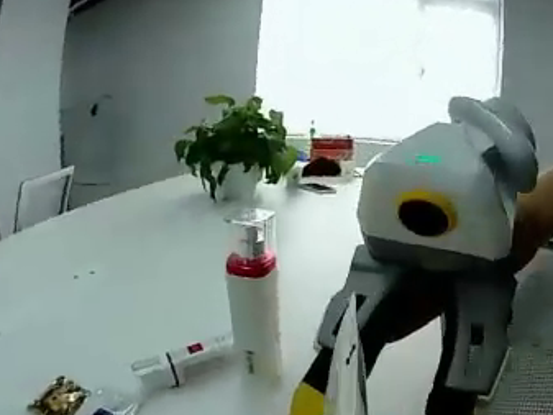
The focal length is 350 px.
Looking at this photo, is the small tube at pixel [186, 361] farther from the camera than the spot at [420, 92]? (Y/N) N.
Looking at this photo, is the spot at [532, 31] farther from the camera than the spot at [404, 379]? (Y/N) Y.
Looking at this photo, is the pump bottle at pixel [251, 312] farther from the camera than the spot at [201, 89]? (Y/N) N.
